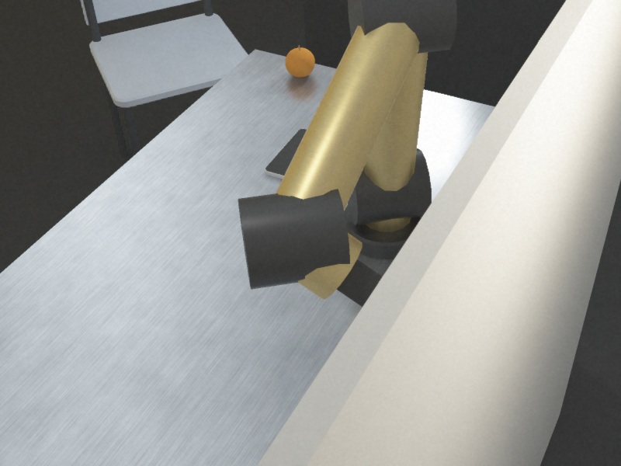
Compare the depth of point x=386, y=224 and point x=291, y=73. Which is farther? Point x=291, y=73, I'd say.
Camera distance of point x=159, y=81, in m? I'd say 2.47 m.
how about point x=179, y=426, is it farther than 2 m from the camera No.
